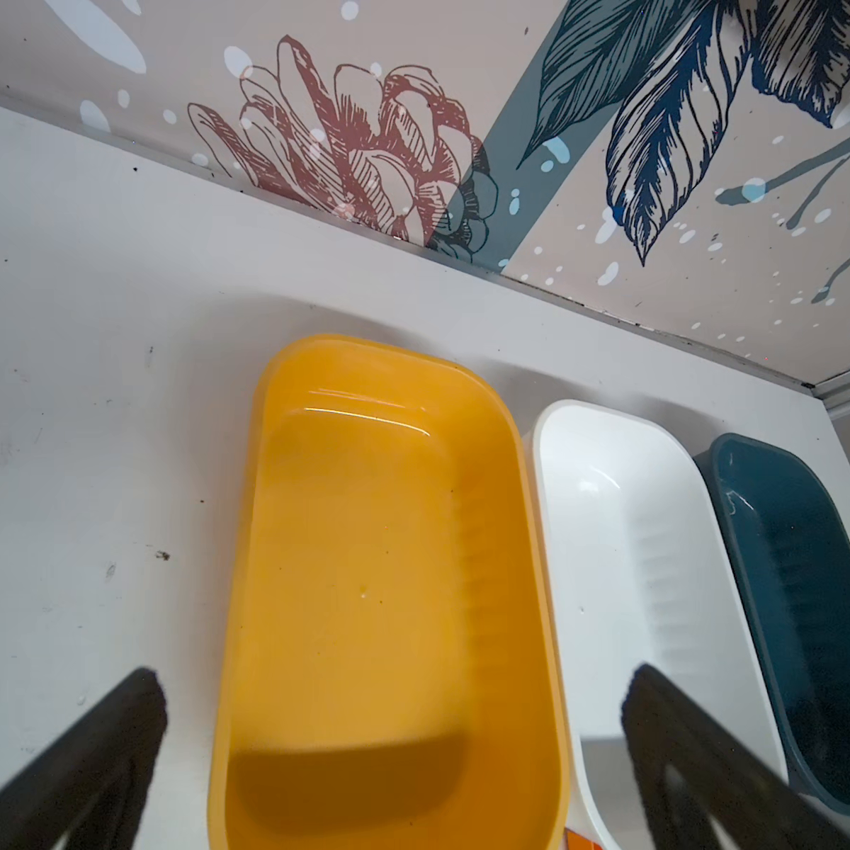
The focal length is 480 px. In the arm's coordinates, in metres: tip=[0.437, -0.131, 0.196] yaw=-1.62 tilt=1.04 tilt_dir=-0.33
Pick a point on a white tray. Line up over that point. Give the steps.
White tray: at (642, 579)
Where the gripper would land: (237, 693)
Error right in the picture ≈ 0.296 m
Error up in the picture ≈ 0.074 m
Picture right, in the arm's axes = (cos(yaw), sin(yaw)) = (cos(-1.62), sin(-1.62)) = (-0.049, -0.999)
Picture up, in the arm's axes = (-sin(yaw), cos(yaw)) = (0.999, -0.049)
Move = error right × picture right + error up × picture up = 0.296 × (-0.049, -0.999) + 0.074 × (0.999, -0.049) = (0.059, -0.299) m
New position = tip + move = (0.437, -0.131) + (0.059, -0.299) = (0.496, -0.430) m
Length of the move = √(0.059² + (-0.299)²) = 0.305 m
Already lined up (within 0.02 m)? 0.305 ≥ 0.02, so no
